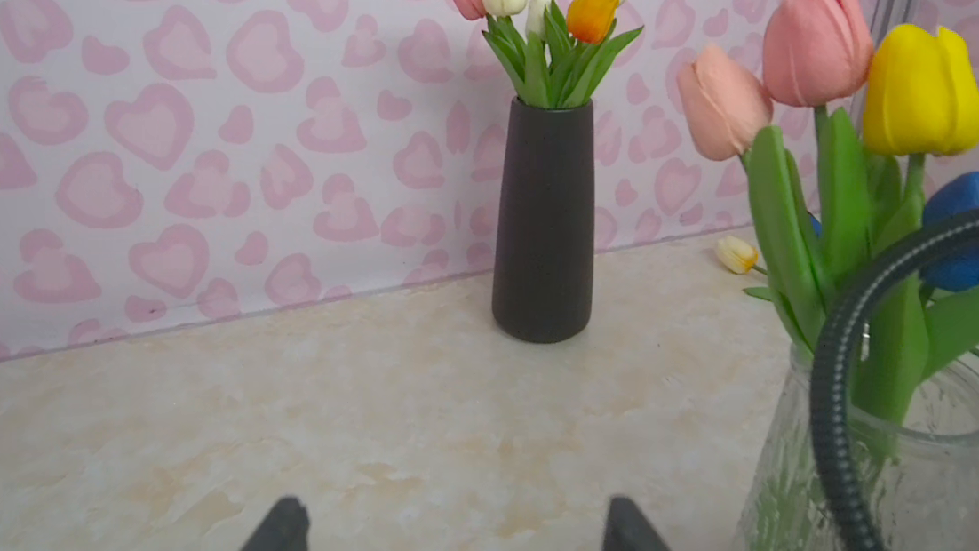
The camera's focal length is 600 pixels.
Operator: If I slice the image with a vertical cut through the gripper, which piece, right or left, would not contain the black vase?
Robot: left
Operator: Raising the minimum range of a depth filter until one of the blue tulip at x=972, y=273 or the black vase is dropped, which goes first?
Robot: the blue tulip
Operator: If a cursor that belongs on the blue tulip at x=972, y=273 sat on the black vase instead, which way would it be off, left or right?
Robot: left
Operator: Which sideways error, left or right from the camera's view, does the gripper have when the blue tulip at x=972, y=273 is the reference?
Robot: left
Operator: Pulled directly away from the camera, would the black vase lead the way ahead of the yellow tulip at x=925, y=114?
Robot: yes
